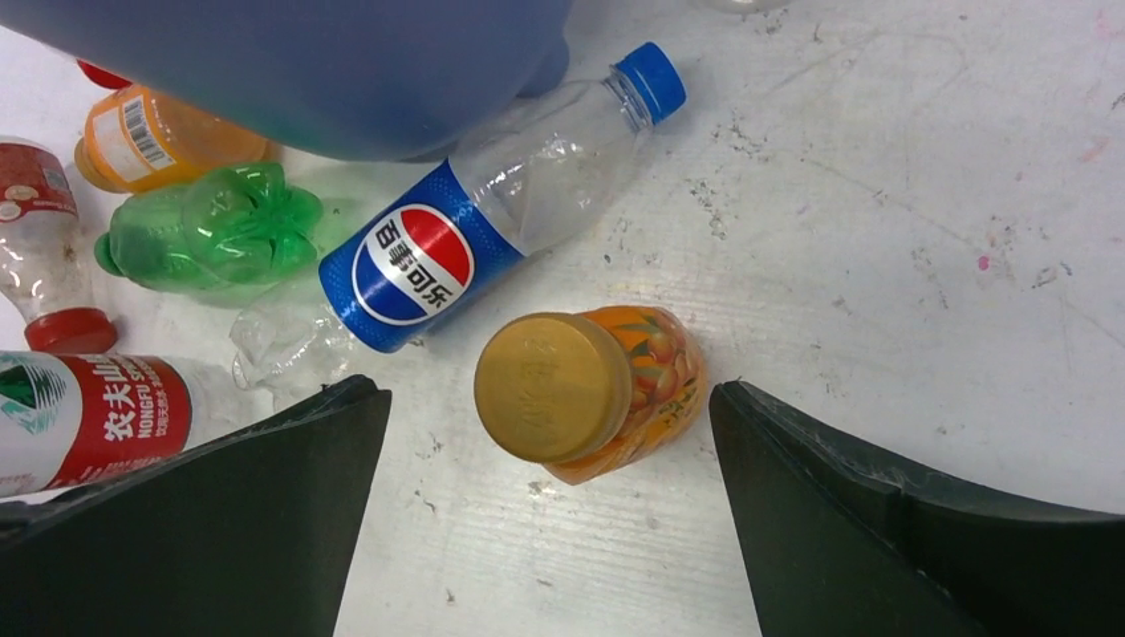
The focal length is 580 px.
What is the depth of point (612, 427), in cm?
14.8
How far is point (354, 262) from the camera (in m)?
0.243
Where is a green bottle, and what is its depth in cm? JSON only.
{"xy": [212, 235], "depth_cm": 26.7}
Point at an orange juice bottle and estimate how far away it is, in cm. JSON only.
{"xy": [154, 142], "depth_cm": 28.9}
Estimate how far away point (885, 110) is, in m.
0.237
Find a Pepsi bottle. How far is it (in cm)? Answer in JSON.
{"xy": [522, 189], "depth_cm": 23.6}
